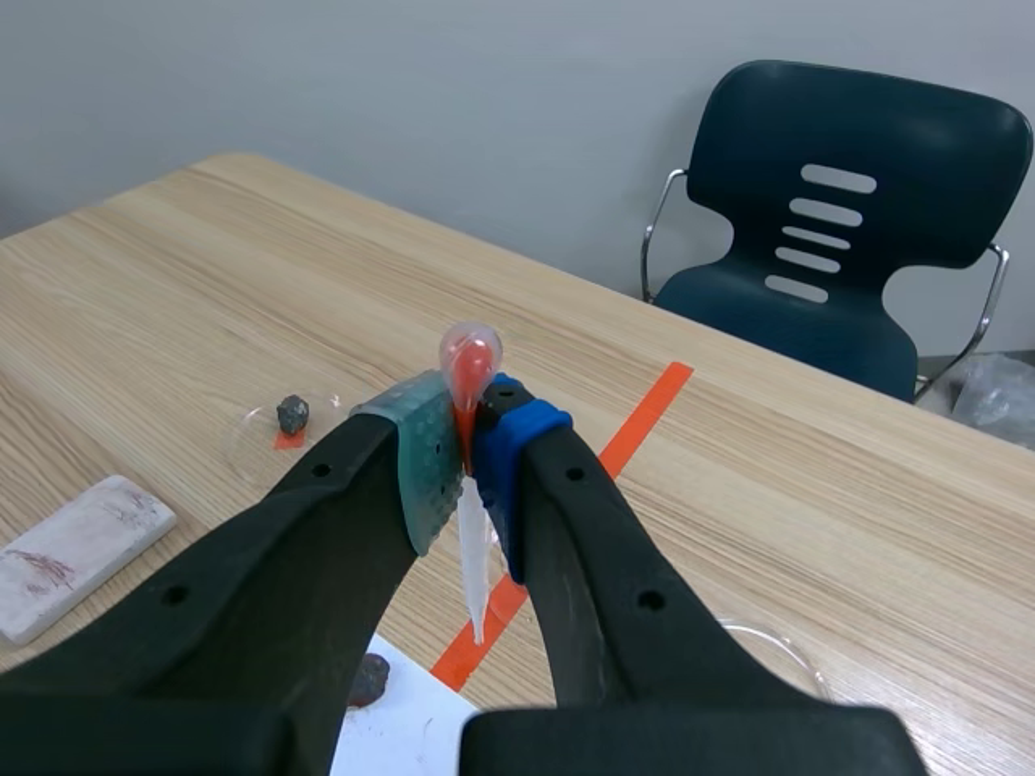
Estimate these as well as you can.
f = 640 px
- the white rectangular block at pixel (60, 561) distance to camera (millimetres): 376
